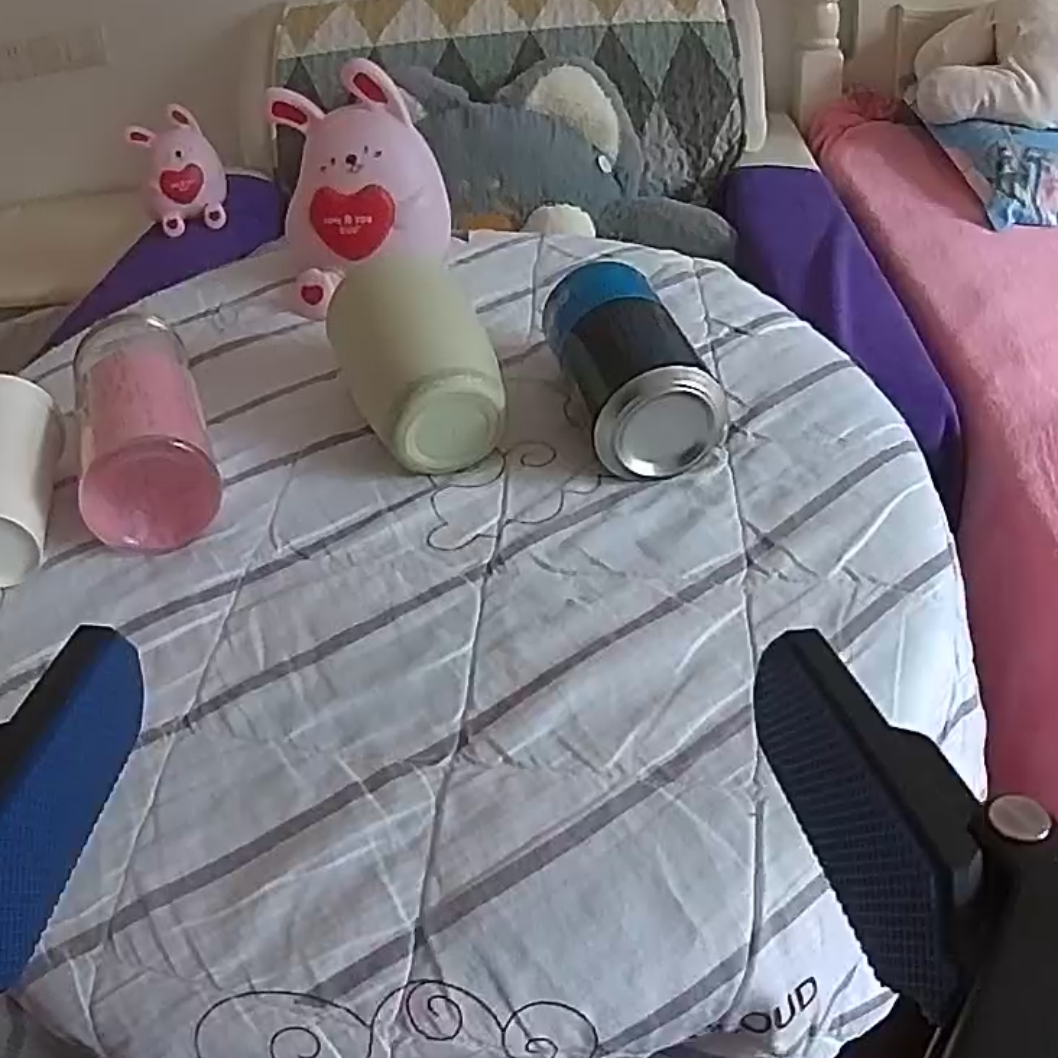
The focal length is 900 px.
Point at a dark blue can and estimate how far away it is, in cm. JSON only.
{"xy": [635, 372], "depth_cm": 39.3}
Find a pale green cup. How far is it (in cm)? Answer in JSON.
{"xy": [419, 367], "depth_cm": 41.5}
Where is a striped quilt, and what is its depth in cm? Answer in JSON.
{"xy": [435, 716], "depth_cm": 31.8}
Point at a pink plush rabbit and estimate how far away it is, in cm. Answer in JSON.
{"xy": [353, 187], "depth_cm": 57.1}
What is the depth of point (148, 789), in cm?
30.1
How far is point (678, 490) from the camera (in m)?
0.407
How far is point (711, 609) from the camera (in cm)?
34.3
